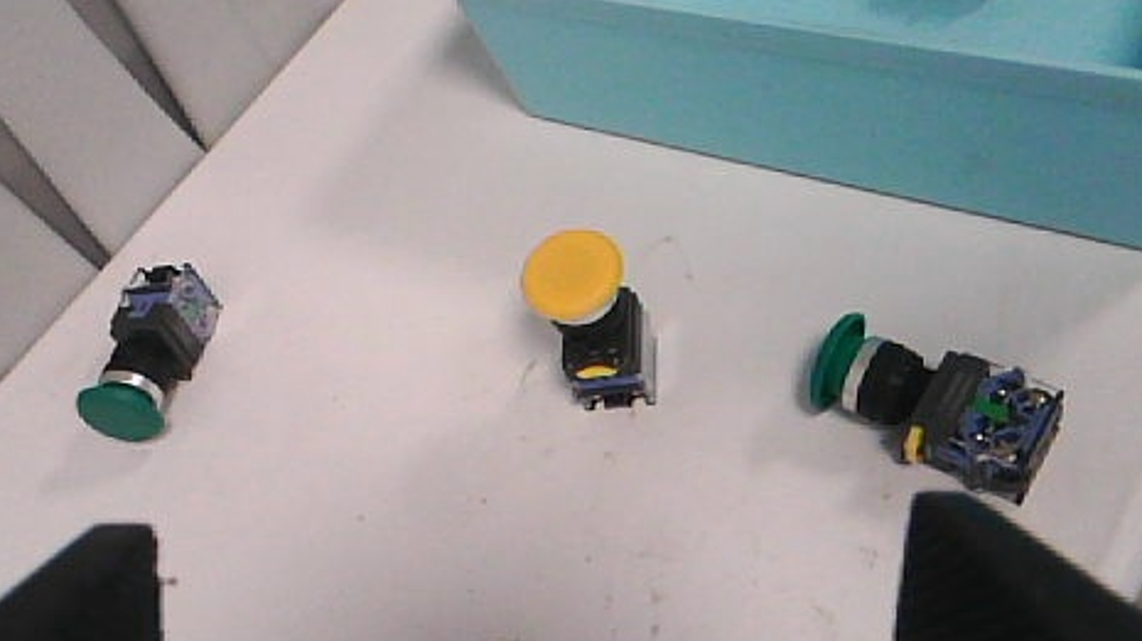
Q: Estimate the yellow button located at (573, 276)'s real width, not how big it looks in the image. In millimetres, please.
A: Around 36 millimeters.
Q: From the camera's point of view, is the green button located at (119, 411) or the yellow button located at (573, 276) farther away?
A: The green button.
